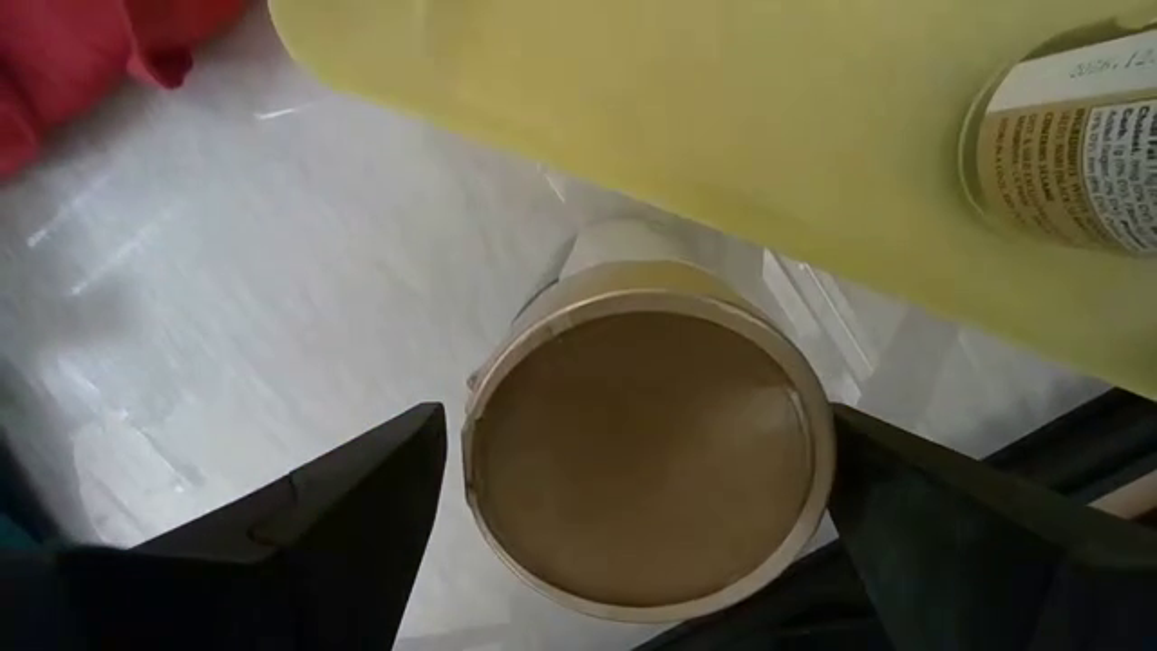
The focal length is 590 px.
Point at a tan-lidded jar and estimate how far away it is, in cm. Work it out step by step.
Position in the image: (644, 451)
Endpoints: (508, 342), (793, 558)
Size in pixels = sqrt((793 - 508)**2 + (558 - 342)**2) = 358 px
Real size ~ 5.6 cm
Distance = focal length * real size / size in pixels = 590 * 5.6 / 358 = 9.2 cm
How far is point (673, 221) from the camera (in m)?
0.193
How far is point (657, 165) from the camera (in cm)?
18.9
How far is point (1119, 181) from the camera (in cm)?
12.4
